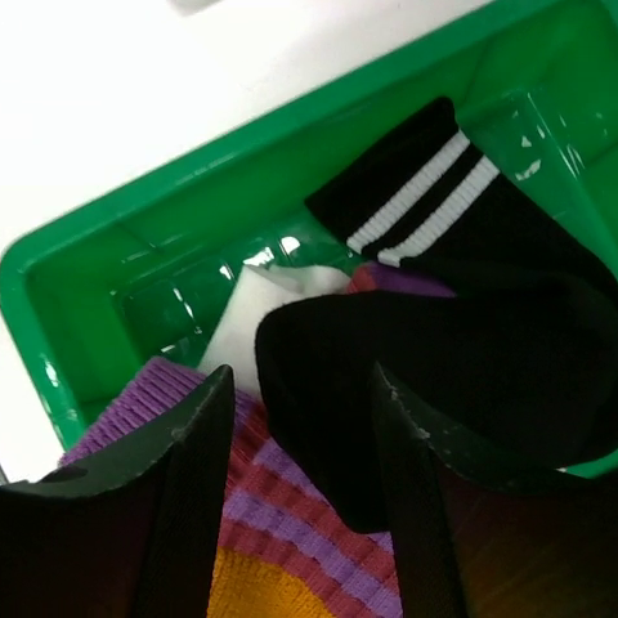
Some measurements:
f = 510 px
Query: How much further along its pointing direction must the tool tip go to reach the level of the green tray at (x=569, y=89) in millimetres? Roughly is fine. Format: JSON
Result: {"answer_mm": 121}
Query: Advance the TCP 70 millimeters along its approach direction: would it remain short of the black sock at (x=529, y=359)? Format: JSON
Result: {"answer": false}
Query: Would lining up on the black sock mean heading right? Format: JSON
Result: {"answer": true}
